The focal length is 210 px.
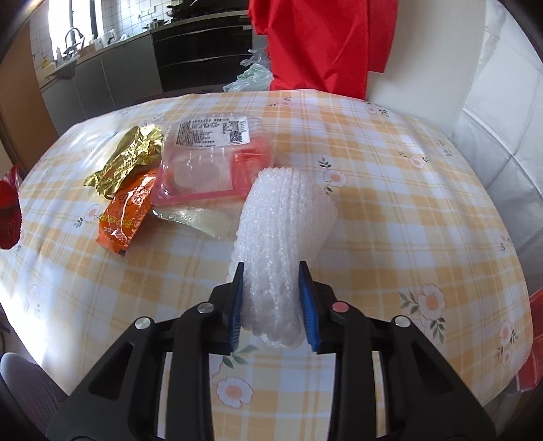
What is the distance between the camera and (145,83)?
1.434 meters

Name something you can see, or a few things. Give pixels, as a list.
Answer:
- white foam net (281,237)
- clear plastic box (217,159)

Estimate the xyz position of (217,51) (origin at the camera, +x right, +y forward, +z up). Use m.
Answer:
(-0.458, 1.284, 1.382)

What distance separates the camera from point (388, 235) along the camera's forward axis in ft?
0.623

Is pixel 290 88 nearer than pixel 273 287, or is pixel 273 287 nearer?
pixel 273 287

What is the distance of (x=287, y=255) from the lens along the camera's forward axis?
0.383 feet

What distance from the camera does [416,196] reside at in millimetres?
224

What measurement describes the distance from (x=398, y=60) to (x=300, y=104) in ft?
0.853

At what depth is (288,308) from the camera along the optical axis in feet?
0.323

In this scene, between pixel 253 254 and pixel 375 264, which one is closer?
pixel 253 254

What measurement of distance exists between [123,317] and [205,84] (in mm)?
1969

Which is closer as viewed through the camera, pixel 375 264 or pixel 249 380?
pixel 249 380

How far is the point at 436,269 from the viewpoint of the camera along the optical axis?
164mm

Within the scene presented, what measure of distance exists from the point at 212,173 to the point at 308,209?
0.349ft

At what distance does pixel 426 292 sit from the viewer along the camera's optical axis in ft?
0.493

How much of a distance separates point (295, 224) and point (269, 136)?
199mm

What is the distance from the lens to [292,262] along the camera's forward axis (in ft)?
0.376

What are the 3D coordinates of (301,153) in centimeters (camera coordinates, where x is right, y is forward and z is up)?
(3.8, 26.3, 8.3)
